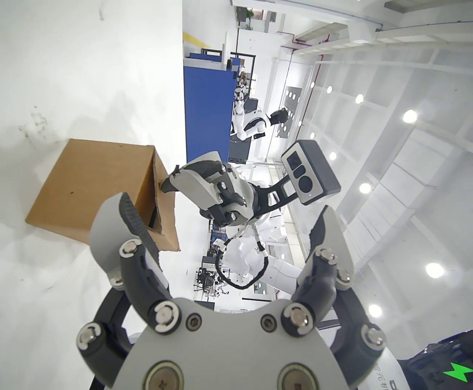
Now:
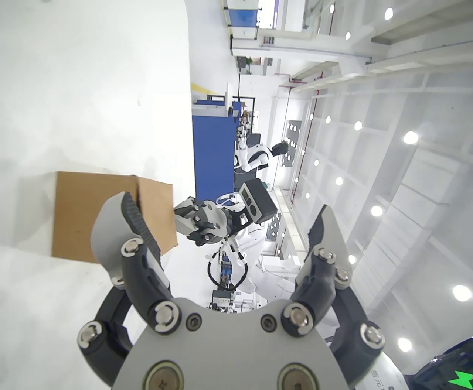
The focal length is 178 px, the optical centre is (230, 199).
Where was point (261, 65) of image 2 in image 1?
[263, 19]
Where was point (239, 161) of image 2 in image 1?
[235, 127]
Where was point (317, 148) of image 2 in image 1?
[315, 120]
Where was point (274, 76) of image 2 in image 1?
[276, 34]
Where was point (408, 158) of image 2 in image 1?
[404, 138]
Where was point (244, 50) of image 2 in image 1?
[245, 0]
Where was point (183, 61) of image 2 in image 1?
out of view
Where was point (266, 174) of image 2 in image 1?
[260, 144]
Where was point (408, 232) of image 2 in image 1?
[392, 210]
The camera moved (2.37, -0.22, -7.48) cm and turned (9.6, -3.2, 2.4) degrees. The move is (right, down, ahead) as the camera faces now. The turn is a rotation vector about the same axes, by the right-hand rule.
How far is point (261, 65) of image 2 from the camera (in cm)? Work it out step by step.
In image 1: (263, 19)
Lens distortion: too large to triangulate
Depth by eye ≈ 619.6 cm
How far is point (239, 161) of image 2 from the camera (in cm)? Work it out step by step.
In image 1: (235, 127)
Lens distortion: small
Corrected for the turn = (235, 127) rotated by (-9.6, 3.2, -2.4) degrees = (242, 159)
Shift in x = 242 − 239 = 3 px, too small to triangulate
Depth by eye ≈ 236.0 cm
